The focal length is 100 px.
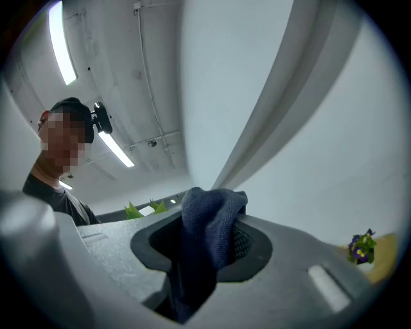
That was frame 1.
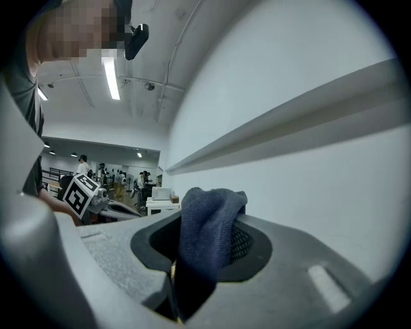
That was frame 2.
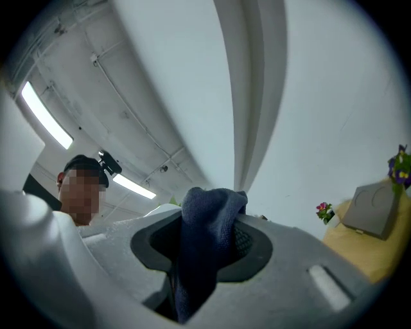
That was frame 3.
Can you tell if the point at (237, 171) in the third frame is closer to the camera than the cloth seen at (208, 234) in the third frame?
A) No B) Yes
A) No
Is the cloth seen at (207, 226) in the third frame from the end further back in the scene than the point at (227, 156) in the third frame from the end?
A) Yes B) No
B) No
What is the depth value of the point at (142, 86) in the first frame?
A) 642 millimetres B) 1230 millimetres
B) 1230 millimetres
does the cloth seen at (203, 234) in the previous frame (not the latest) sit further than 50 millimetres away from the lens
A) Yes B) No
A) Yes
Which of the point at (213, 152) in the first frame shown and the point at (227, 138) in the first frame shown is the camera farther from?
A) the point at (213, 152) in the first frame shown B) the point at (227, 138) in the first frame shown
A) the point at (213, 152) in the first frame shown
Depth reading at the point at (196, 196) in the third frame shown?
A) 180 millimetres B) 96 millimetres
B) 96 millimetres
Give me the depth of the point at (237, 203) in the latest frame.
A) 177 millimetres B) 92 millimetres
B) 92 millimetres
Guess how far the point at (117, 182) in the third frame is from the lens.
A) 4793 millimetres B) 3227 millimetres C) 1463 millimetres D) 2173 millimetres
C) 1463 millimetres
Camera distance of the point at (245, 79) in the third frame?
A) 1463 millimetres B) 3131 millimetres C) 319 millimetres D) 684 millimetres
C) 319 millimetres
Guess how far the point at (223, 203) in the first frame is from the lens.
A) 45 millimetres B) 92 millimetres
B) 92 millimetres
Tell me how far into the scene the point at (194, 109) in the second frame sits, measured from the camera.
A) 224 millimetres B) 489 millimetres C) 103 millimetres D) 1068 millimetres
D) 1068 millimetres
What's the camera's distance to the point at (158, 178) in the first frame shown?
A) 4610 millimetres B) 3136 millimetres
B) 3136 millimetres
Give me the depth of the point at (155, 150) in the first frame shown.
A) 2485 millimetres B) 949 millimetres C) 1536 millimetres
A) 2485 millimetres
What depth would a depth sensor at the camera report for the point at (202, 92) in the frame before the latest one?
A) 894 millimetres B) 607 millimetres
A) 894 millimetres
